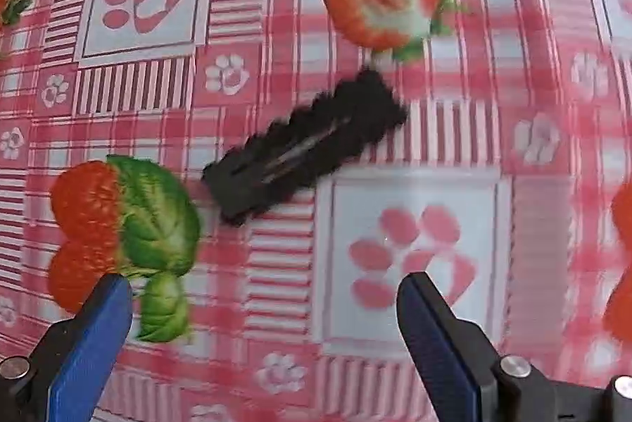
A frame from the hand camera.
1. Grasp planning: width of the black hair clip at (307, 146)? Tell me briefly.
About 28 mm across.
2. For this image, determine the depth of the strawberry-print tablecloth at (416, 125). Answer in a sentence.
It's roughly 157 mm from the lens.
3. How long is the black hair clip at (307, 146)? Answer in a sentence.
I'd guess 80 mm.
